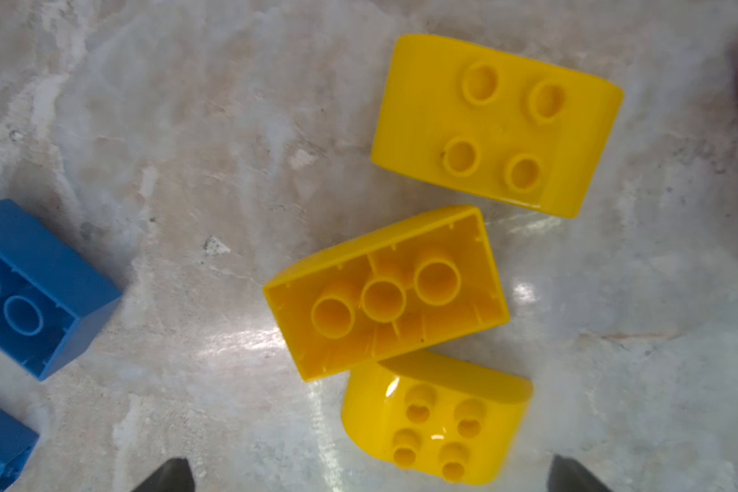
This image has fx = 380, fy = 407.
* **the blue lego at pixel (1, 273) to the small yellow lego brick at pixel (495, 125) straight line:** 0.155 metres
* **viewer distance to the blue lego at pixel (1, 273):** 0.121 metres
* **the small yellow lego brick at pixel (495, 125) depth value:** 0.094 metres
